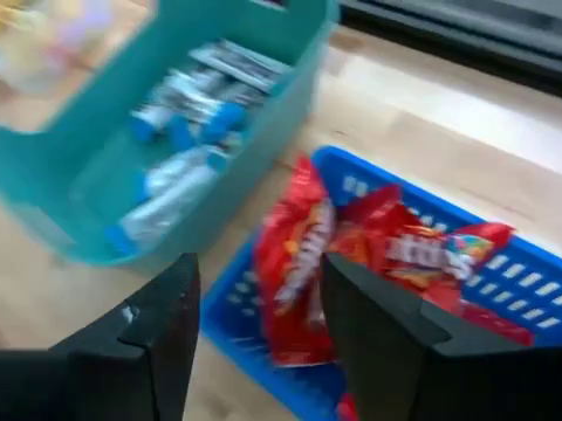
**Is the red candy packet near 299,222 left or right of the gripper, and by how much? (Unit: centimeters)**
1.9 centimeters right.

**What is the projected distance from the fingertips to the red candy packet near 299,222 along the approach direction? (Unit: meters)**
0.067 meters.

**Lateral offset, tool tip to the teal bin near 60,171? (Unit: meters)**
0.134 meters left.

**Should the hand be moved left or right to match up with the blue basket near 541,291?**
Right.

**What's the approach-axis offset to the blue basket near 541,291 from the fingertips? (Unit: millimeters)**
50 millimeters.

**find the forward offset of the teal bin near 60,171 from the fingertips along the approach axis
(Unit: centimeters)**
16.6 centimeters.

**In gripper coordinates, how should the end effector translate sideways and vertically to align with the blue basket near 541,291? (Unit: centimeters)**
12.7 centimeters right, 3.8 centimeters down.

